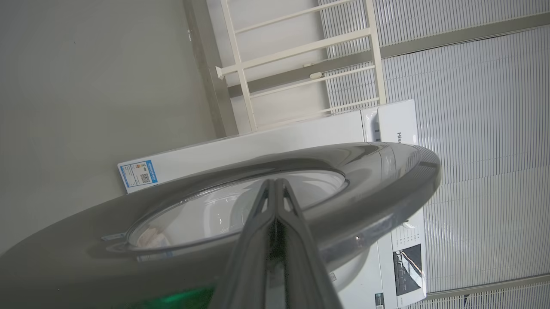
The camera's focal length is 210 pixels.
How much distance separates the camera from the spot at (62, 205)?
around 469 millimeters
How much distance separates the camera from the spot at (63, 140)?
around 484 millimeters
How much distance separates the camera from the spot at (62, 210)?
around 468 millimeters
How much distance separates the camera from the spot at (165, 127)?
around 819 millimeters
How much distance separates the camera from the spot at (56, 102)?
around 469 millimeters
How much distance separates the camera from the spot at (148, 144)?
around 751 millimeters
